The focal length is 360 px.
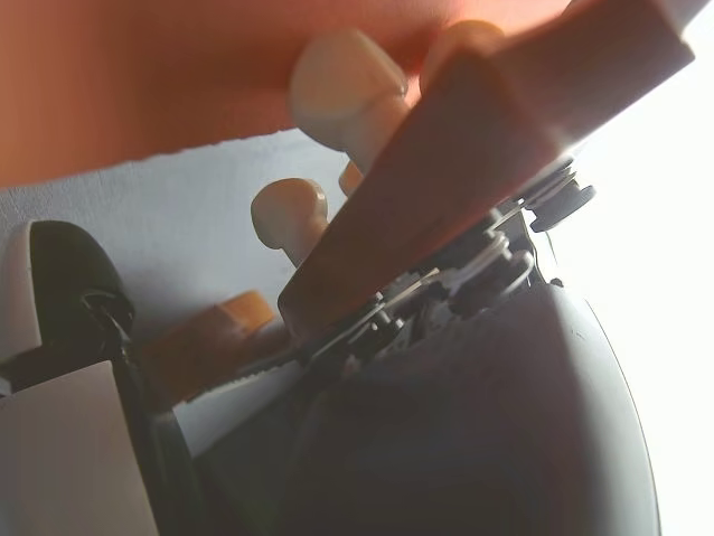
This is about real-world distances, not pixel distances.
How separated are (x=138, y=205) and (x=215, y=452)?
589mm

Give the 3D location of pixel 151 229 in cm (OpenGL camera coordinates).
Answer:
(-10.0, 1.8, -18.3)

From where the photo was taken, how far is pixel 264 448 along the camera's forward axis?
0.65 metres

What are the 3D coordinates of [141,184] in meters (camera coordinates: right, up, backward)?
(-0.092, 0.036, -0.161)

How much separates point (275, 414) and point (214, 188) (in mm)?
604

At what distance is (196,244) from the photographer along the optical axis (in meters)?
0.21

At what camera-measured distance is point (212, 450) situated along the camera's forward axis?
2.050ft

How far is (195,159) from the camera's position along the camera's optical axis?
171 millimetres

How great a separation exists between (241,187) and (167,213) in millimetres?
40

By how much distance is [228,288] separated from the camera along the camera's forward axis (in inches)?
10.70

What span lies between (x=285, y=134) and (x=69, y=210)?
0.10 metres

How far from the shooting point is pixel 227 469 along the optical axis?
0.61m

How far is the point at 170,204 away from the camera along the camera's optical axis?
0.18m

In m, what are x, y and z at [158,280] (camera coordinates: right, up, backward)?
(-0.112, -0.007, -0.212)

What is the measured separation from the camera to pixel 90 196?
14.9cm

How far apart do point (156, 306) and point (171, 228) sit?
0.07m

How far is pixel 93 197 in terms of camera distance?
0.493 feet
